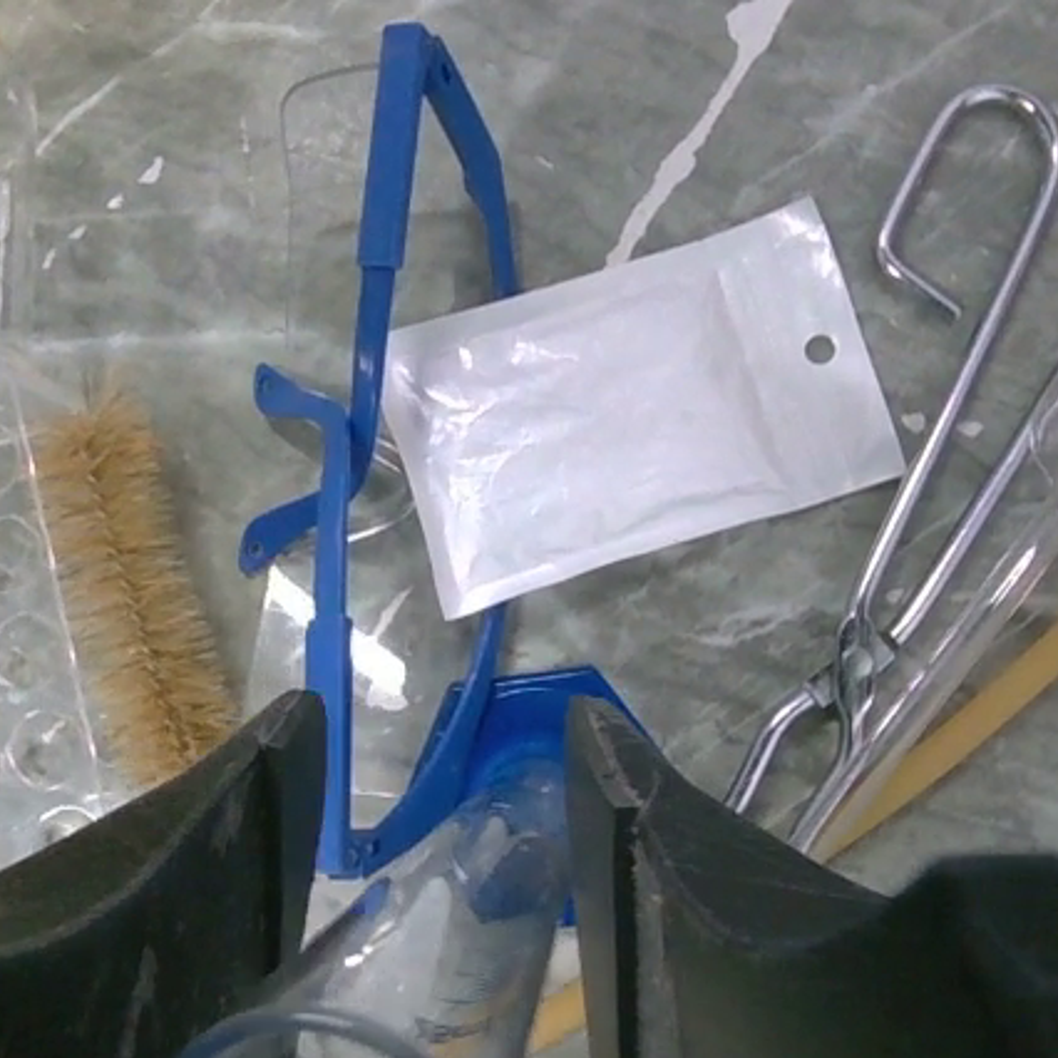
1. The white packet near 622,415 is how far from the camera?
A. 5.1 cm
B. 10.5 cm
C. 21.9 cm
C. 21.9 cm
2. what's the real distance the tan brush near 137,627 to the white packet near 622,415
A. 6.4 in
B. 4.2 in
B. 4.2 in
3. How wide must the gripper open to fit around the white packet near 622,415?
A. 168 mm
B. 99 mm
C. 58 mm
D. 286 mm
C. 58 mm
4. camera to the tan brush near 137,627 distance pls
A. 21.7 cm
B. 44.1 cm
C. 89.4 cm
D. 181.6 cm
A. 21.7 cm
